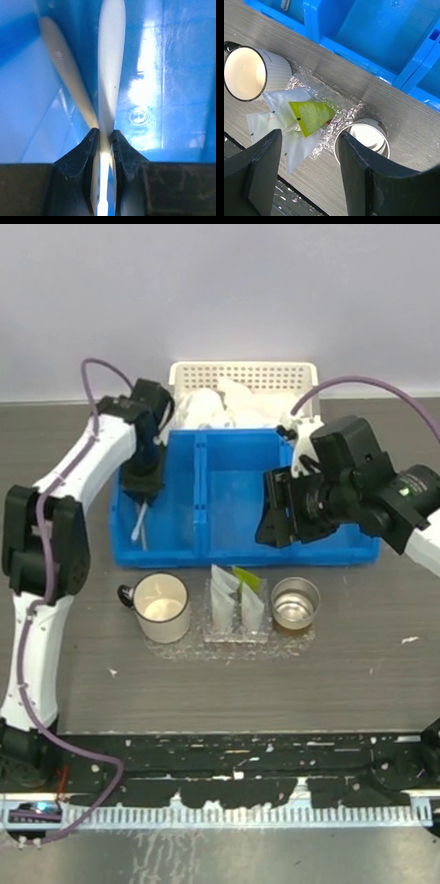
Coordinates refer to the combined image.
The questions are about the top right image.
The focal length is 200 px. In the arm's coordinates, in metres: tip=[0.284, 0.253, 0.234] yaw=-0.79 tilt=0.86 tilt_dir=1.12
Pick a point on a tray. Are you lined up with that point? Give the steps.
Tray: at (304, 80)
Where the gripper would land, going straight down: (344, 116)
Gap right in the image ≈ -0.065 m
Gap up in the image ≈ 0.052 m
Image right, in the arm's axes = (cos(yaw), sin(yaw)) = (cos(-0.79), sin(-0.79)) = (0.704, -0.710)
Image up, in the arm's axes = (-sin(yaw), cos(yaw)) = (0.710, 0.704)
Move = gap right × image right + gap up × image up = -0.065 × (0.704, -0.710) + 0.052 × (0.710, 0.704) = (-0.009, 0.083) m
Goal = tip + move = (0.284, 0.253) + (-0.009, 0.083) = (0.275, 0.336) m
Length of the move = √((-0.009)² + 0.083²) = 0.083 m
Lined up (within 0.02 m)? 0.083 ≥ 0.02, so no
